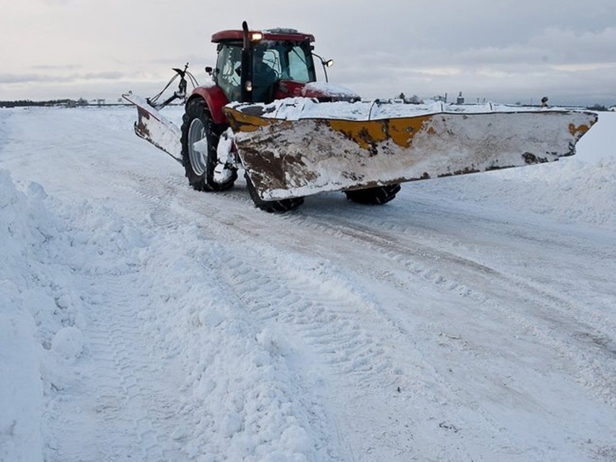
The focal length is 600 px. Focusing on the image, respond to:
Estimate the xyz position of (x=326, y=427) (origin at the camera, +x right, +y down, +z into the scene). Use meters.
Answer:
(0.08, 0.86, 2.65)

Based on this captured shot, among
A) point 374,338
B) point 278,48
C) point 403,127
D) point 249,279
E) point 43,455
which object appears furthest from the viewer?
point 278,48

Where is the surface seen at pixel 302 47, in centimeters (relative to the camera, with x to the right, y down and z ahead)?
(-7, -252, 826)

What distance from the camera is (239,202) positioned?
7.59 m

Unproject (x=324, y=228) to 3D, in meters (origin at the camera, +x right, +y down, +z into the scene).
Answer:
(0.17, -0.03, 6.16)

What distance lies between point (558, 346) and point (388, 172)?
279 cm

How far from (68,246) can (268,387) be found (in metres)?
2.77

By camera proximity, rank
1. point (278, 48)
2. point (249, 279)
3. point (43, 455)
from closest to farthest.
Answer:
point (43, 455) → point (249, 279) → point (278, 48)

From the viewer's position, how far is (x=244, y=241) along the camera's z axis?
5602 millimetres

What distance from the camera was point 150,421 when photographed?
265 centimetres

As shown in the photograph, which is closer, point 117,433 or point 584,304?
point 117,433

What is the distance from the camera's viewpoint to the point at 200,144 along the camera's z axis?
863cm

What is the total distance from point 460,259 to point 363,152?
59.5 inches

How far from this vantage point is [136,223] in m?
6.02

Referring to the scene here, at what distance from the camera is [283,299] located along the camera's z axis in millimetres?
4095

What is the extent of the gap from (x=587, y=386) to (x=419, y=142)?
10.4 feet

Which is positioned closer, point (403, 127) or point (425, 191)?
point (403, 127)

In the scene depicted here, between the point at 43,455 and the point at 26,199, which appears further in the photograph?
the point at 26,199

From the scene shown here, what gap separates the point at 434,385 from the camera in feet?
9.89

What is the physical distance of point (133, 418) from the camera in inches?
105

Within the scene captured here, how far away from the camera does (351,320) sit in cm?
375

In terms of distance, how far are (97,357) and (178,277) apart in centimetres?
117

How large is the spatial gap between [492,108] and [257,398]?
13.7ft
